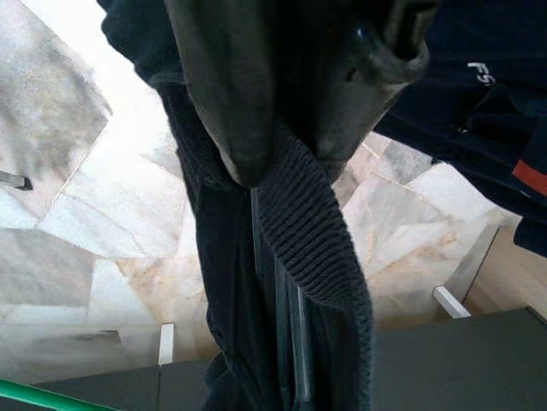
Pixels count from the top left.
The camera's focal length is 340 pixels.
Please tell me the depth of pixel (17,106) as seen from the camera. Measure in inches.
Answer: About 28.4 inches from the camera.
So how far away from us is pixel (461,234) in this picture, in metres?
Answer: Maybe 1.207 metres.
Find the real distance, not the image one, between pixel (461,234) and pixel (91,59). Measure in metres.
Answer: That's roughly 1.232 metres.
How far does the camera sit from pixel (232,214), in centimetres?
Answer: It's about 11.7 centimetres away.
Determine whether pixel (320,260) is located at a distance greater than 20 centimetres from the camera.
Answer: Nope.
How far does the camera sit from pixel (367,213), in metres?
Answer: Roughly 1.063 metres from the viewpoint.
